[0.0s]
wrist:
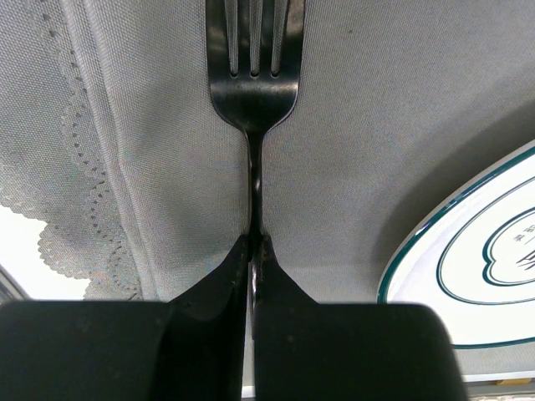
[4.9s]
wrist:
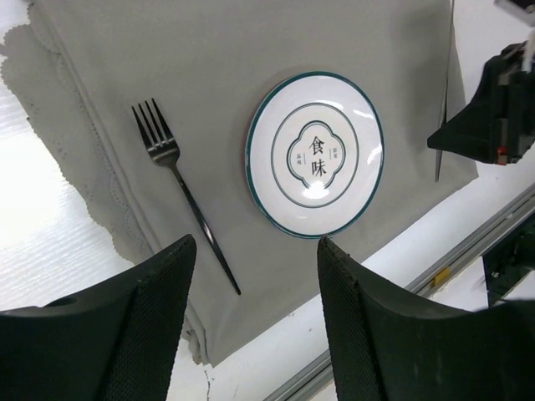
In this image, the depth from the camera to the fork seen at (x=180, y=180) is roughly 0.308 m.
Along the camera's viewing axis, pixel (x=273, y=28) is 0.325 m out.
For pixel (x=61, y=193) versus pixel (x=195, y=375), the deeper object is pixel (x=195, y=375).
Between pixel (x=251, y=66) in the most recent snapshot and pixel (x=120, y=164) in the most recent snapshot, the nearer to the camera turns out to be pixel (x=120, y=164) in the most recent snapshot.
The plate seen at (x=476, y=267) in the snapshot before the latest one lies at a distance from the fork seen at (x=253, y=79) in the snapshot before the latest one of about 0.152 m.
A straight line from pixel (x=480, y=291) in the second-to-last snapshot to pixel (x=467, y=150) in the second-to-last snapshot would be 0.108 m long.
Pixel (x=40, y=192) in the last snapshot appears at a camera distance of 0.269 m.
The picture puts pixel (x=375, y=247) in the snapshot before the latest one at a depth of 0.154 m.
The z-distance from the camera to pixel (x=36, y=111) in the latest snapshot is 0.249 m.
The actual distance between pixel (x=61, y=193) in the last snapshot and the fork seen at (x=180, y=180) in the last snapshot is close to 0.099 m.
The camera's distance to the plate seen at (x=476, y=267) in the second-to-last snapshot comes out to 0.169 m.
